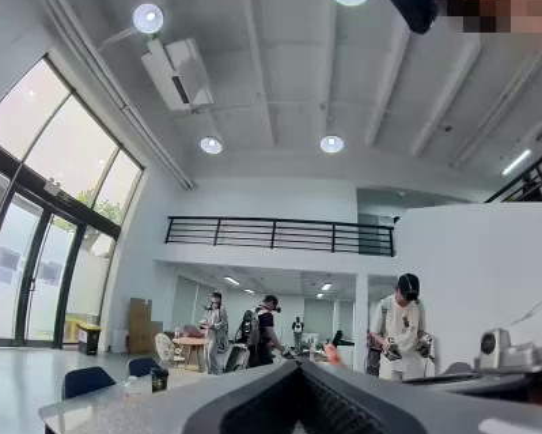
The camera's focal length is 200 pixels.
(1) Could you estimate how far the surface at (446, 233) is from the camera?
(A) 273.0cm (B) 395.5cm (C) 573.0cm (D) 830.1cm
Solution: A
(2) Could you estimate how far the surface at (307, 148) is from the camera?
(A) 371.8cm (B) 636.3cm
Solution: B
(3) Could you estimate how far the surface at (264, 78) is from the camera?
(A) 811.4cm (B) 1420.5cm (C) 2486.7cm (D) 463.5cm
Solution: D
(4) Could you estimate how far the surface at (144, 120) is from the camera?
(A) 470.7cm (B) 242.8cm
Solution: A
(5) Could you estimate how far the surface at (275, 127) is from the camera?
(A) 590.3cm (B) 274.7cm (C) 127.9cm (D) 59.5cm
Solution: A
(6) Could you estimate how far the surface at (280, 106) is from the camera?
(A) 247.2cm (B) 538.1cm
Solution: B
